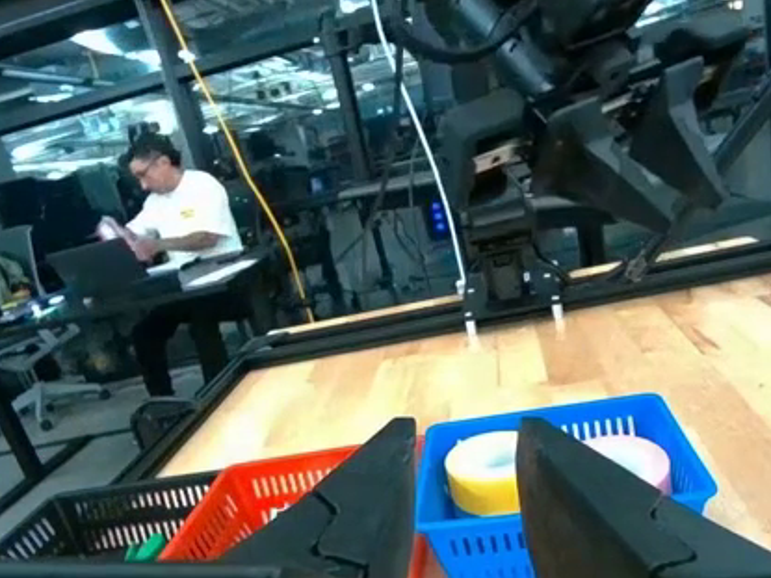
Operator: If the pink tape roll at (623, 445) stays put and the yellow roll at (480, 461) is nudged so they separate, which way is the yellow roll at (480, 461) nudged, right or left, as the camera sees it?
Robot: left
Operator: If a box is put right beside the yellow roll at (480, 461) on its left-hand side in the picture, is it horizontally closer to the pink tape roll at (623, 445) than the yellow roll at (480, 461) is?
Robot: no
